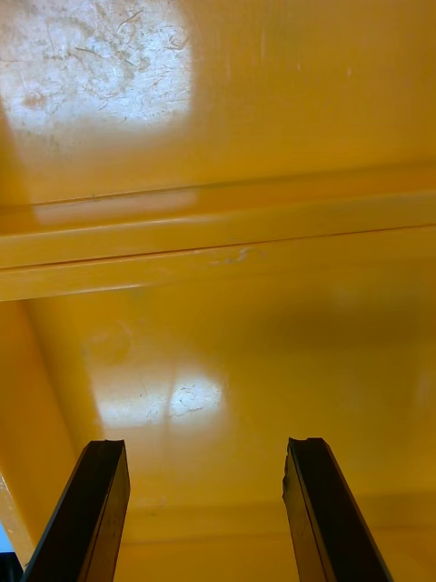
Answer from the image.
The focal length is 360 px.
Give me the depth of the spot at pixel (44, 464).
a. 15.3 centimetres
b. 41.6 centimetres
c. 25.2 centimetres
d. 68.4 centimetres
c
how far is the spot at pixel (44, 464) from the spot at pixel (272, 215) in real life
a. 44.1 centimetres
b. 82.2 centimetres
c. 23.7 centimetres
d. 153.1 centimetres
c
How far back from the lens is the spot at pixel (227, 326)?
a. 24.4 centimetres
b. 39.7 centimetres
a
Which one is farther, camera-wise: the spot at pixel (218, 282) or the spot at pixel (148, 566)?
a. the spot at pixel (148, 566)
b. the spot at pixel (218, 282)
a
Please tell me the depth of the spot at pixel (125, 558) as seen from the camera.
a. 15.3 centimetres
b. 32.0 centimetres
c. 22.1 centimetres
b
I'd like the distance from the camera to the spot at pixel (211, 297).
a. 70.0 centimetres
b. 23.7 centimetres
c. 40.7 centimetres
b
